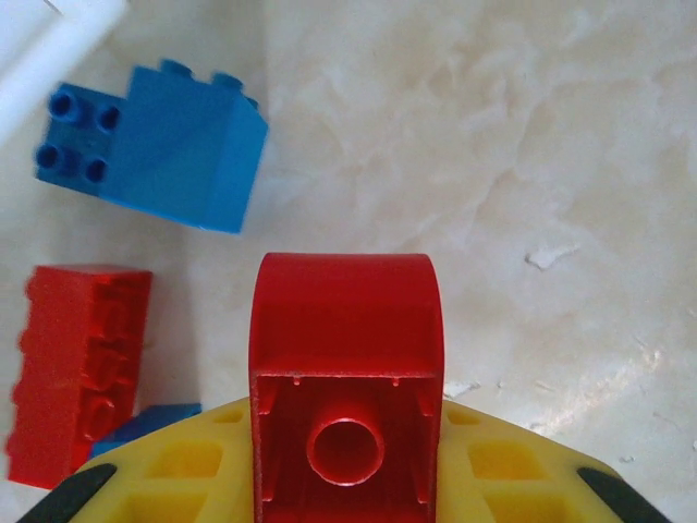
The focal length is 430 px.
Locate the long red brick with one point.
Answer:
(76, 371)

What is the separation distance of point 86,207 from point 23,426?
0.241 ft

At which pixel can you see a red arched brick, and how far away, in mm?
[346, 360], 70 mm

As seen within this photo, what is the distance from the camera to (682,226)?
0.442ft

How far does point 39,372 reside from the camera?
12.2cm

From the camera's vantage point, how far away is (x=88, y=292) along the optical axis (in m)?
0.120

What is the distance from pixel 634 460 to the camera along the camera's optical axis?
137 millimetres

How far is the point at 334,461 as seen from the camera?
0.073 meters

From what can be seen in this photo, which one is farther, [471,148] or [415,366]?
[471,148]

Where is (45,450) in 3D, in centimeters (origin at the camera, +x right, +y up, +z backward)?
(-8.5, -5.3, -12.2)

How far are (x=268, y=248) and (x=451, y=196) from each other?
0.064m

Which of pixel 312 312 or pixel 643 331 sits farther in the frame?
pixel 643 331

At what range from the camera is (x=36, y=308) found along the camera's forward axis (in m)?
0.121

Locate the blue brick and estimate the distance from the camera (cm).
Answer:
(163,147), 11.6 cm

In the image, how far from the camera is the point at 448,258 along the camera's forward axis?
141 mm

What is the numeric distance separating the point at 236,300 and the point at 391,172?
0.068 meters

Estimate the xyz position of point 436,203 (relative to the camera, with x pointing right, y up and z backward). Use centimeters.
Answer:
(3.1, 2.0, -14.1)

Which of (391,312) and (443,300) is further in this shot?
(443,300)

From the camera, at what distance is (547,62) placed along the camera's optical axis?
13.7cm

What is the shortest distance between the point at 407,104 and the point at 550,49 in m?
0.049
